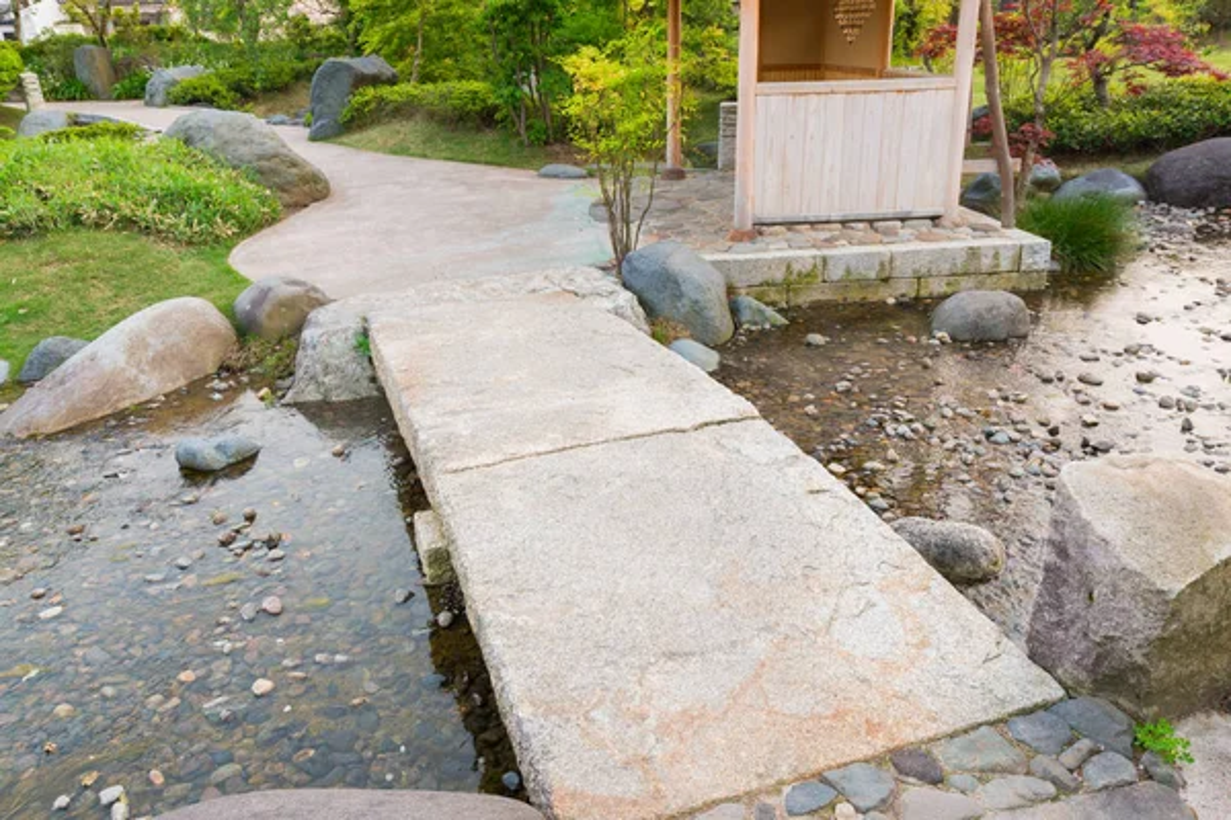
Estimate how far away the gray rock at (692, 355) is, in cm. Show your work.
Opposite edges: (673, 340), (718, 368)
Real size ≈ 34.5 cm
Size in the image = √((718 - 673)² + (368 - 340)²) = 53 px
Focal length ≈ 910 px
Depth = focal length · real size / size in the image = 910 · 34.5 / 53 = 592.4 cm
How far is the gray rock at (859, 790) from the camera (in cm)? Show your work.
Opposite edges: (825, 779), (894, 779)
Real size ≈ 15.5 cm
Size in the image = 894 - 825 = 69 px
Depth = focal length · real size / size in the image = 910 · 15.5 / 69 = 204.4 cm
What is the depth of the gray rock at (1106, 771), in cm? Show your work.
Opposite edges: (1081, 776), (1135, 766)
Real size ≈ 12.5 cm
Size in the image = √((1135 - 1081)² + (776 - 766)²) = 55 px
Depth = focal length · real size / size in the image = 910 · 12.5 / 55 = 206.8 cm
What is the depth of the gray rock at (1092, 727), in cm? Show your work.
Opposite edges: (1049, 709), (1133, 751)
Real size ≈ 22.8 cm
Size in the image = √((1133 - 1049)² + (751 - 709)²) = 94 px
Depth = focal length · real size / size in the image = 910 · 22.8 / 94 = 220.7 cm
